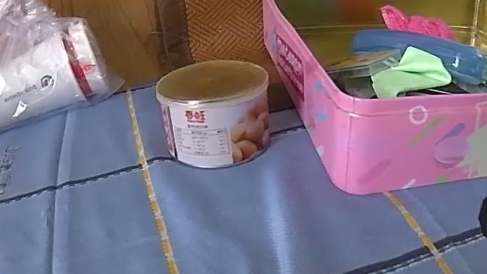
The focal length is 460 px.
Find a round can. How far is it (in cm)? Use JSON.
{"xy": [215, 104], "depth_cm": 29.8}
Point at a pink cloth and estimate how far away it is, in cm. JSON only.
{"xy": [396, 18], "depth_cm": 42.7}
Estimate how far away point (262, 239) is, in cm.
26.3
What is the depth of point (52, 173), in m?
0.35
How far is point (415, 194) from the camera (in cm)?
28.3
